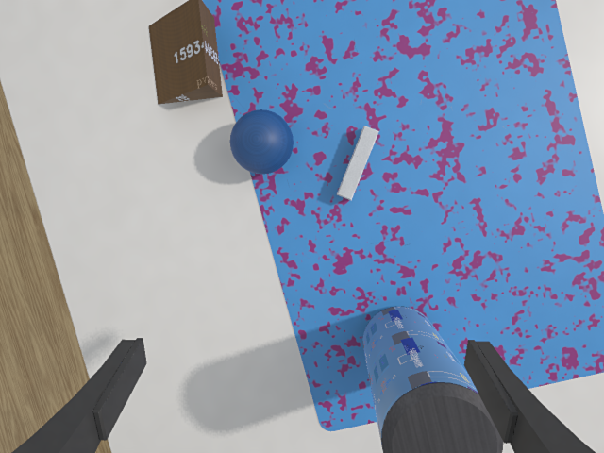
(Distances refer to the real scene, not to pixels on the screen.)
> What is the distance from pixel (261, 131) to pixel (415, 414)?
roughly 18.1 centimeters
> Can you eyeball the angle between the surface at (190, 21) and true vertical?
roughly 52 deg
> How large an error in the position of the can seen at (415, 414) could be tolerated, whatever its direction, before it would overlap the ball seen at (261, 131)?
roughly 12.5 centimeters
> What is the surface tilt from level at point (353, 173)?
roughly 0 deg
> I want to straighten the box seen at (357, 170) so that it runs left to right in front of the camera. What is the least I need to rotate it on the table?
roughly 69 deg
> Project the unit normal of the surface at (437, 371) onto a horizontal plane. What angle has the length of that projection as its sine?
roughly 90 deg
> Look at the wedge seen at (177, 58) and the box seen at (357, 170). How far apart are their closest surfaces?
roughly 10.3 centimeters
